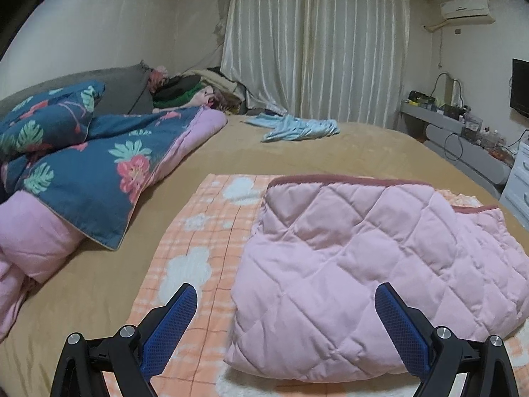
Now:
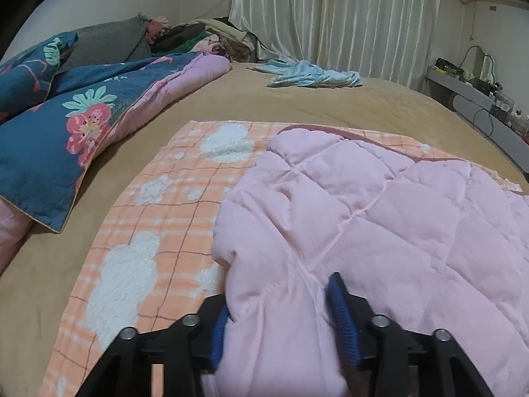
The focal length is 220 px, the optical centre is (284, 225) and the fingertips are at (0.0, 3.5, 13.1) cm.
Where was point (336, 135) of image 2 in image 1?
[317, 183]
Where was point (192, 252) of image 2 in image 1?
[234, 256]
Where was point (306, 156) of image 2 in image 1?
[296, 201]
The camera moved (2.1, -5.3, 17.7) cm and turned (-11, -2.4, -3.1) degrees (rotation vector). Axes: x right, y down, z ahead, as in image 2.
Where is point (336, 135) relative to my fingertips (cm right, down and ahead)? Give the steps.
Same point in image 1: (317, 183)
Lens distortion: too large to triangulate
Depth by eye ≈ 21.1 cm
Right of the camera ≈ 5.4 cm
Down from the camera ≈ -9.4 cm
From the fingertips = (right, down, depth) − fingertips = (5.4, -9.4, 21.1) − (0.0, 3.5, 13.1) = (5.4, -12.9, 8.0) cm
Would the fingertips close on that exact spot? no
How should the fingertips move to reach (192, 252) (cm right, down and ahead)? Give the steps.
Same point in image 1: (234, 256)
Lens distortion: small
Corrected for the turn = (234, 256) rotated by (11, 2.4, 3.1) degrees = (244, 211)
Shift in x = 244 − 192 = 52 px
Pixels from centre = 244 − 284 = -40 px
Depth = (focal length × move right − pixels from centre × move ahead) / shift = (220 × 2.1 − (-40) × 17.7) / 52 = (462 − (-708)) / 52 = 1170 / 52 = 22.5 cm
Right of the camera ≈ -10.1 cm
Down from the camera ≈ 2.9 cm
From the fingertips = (right, down, depth) − fingertips = (-10.1, 2.9, 22.5) − (0.0, 3.5, 13.1) = (-10.1, -0.6, 9.4) cm
Would the fingertips close on that exact spot? no
